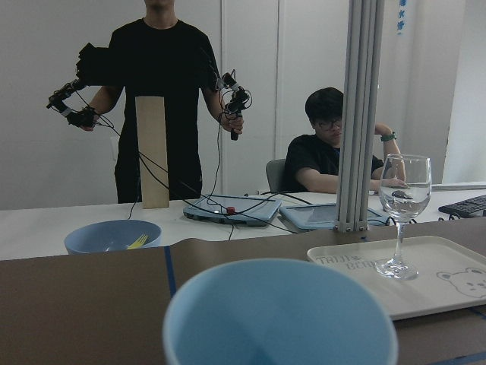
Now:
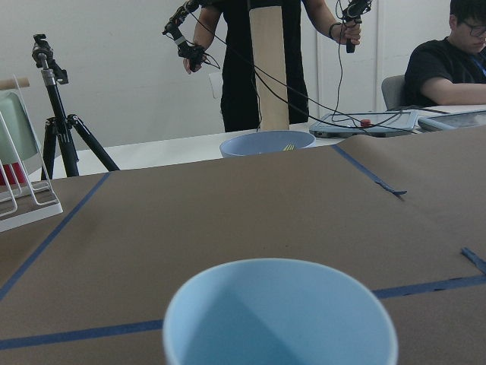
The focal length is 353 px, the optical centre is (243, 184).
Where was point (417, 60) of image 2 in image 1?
[292, 151]
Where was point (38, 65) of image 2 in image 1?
out of view
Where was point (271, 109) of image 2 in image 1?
[151, 189]
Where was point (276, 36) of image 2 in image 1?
[158, 122]
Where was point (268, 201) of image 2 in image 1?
[63, 319]
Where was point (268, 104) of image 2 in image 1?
[148, 185]
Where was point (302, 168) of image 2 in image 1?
[121, 275]
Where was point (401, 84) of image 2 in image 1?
[282, 168]
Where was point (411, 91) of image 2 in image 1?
[288, 176]
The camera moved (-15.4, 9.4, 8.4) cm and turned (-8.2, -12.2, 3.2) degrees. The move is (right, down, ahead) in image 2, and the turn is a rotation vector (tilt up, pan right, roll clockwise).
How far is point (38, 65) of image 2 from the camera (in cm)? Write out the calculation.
Match in image 1: out of view, so can't triangulate
Depth ≈ 72.4 cm
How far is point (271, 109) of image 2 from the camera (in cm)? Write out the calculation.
Match in image 1: (151, 189)
Lens distortion: small
With the camera's turn undone = (151, 189) rotated by (8.2, 12.2, -3.2) degrees = (227, 142)
Disparity in x = 227 - 271 = -44 px
Pixels from centre = 227 - 243 = -16 px
Depth = (focal length * move right - pixels from centre * move ahead) / disparity = (353 * (-15.4) - (-16) * 8.4) / (-44) = (-5436.2 - (-134.4)) / (-44) = -5301.8 / (-44) = 120.5 cm
